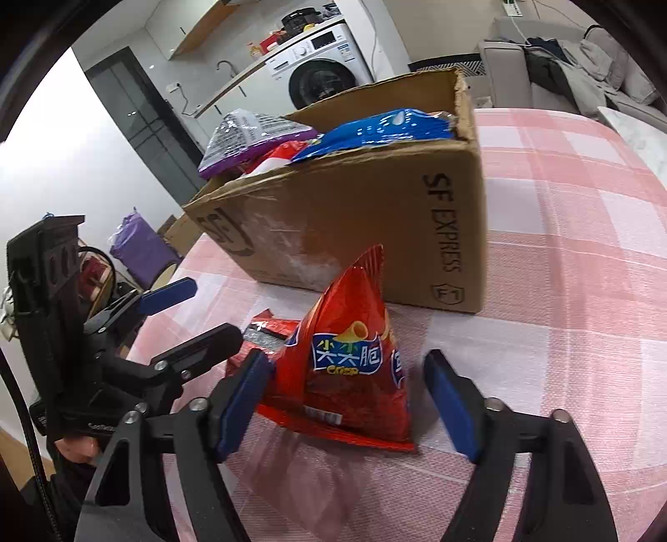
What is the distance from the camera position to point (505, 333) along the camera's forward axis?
0.420 feet

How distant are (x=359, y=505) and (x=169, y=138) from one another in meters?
3.04

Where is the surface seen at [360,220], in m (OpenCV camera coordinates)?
(0.007, -0.031, 0.113)

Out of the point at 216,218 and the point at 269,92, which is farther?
the point at 269,92

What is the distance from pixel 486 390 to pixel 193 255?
0.45m

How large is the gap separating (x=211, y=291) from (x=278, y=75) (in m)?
1.91

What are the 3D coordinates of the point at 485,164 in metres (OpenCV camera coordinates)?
(0.153, -0.135, 0.226)

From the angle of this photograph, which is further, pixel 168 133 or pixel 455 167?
pixel 168 133

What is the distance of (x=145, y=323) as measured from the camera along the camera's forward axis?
340mm

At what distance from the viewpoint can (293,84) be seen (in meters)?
1.35

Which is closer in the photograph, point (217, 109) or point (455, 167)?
point (455, 167)

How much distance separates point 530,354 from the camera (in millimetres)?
114

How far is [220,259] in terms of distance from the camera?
0.33 meters

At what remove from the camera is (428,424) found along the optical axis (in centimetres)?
11.8

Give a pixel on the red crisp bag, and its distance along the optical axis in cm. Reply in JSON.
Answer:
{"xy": [350, 359], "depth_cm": 9.3}

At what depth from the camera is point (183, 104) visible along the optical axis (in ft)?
5.73

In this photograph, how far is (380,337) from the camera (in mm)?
97

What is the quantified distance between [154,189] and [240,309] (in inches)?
71.62
